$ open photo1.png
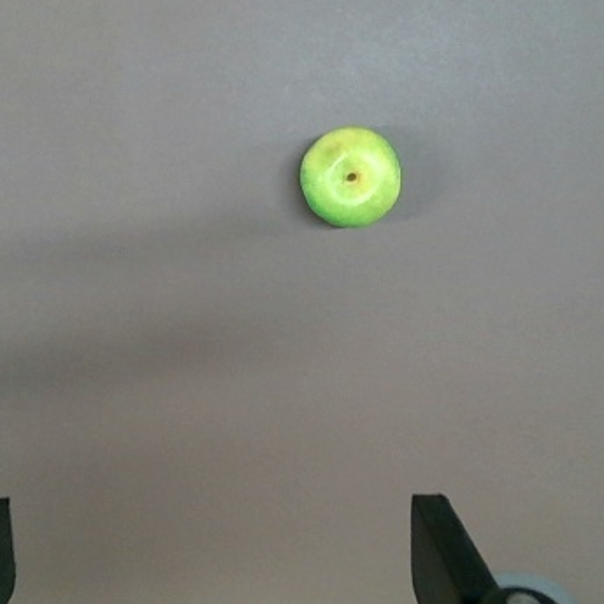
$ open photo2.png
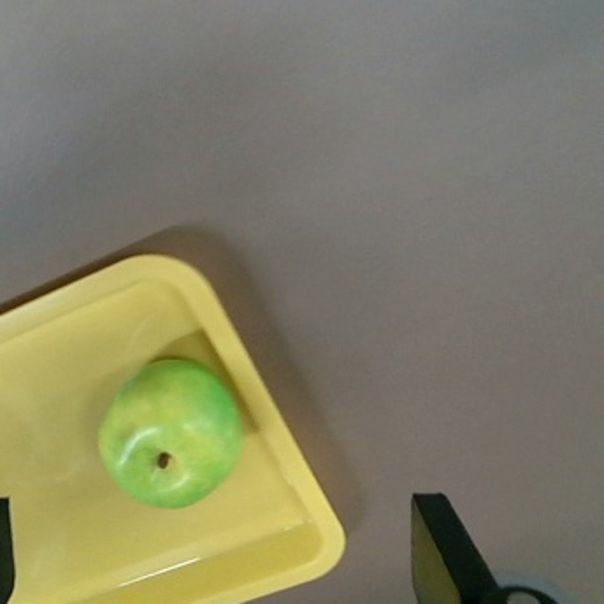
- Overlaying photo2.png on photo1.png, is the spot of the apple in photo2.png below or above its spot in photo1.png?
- Below.
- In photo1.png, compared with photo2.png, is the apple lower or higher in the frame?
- Higher.
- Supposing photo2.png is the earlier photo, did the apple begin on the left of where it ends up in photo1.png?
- Yes.
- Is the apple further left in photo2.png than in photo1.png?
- Yes.
